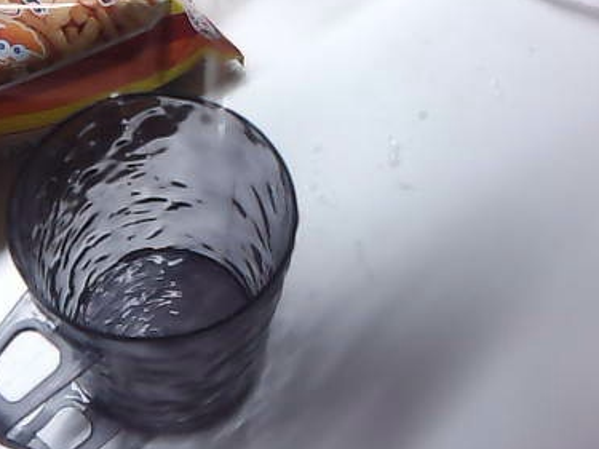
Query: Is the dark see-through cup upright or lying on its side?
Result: Upright
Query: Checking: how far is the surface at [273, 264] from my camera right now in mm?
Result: about 216mm
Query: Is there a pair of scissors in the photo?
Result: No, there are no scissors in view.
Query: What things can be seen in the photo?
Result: A dark transparent cup, a colourful snack packet, a white surface
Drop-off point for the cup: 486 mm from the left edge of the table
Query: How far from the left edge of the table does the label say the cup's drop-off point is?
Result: 486 mm
